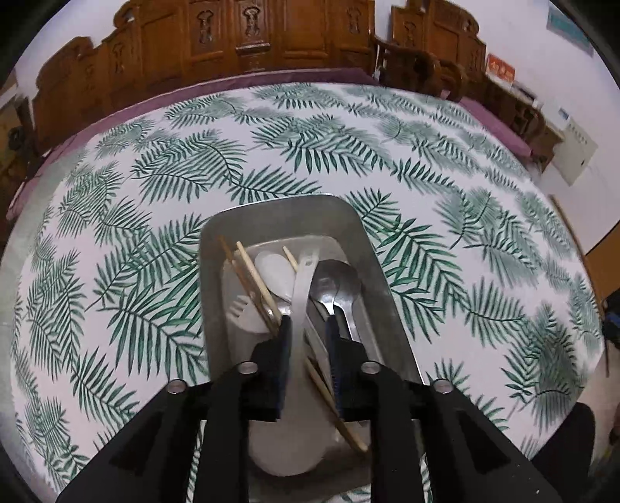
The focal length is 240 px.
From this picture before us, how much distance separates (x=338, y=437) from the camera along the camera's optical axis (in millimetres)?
144

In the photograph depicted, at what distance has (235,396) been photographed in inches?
2.54

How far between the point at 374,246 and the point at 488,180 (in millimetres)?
301

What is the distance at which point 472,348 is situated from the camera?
0.181 metres

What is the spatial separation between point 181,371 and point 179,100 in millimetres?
1027

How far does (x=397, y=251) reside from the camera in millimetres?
230

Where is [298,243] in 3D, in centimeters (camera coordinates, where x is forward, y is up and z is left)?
(22.5, 1.9, 1.0)

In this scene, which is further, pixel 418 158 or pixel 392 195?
pixel 418 158

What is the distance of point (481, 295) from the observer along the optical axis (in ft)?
0.688

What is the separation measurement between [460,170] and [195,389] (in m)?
0.438

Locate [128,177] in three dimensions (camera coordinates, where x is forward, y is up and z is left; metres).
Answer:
(0.279, 0.136, 0.287)

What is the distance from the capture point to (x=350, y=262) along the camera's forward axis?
0.215m

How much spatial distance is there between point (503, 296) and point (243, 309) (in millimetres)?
282

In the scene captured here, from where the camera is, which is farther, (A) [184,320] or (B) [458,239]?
(B) [458,239]

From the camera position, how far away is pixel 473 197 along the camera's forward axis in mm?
288

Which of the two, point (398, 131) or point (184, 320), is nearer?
point (184, 320)

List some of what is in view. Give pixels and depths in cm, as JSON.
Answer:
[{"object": "white fork", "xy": [244, 313], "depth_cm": 17.4}, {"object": "metal spoon", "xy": [335, 283], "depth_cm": 19.8}, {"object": "white rice paddle", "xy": [302, 294], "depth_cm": 17.5}, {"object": "white spoon", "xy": [275, 271], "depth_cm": 19.0}, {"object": "metal tray", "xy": [279, 217], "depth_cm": 19.9}]

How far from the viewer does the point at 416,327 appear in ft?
0.629
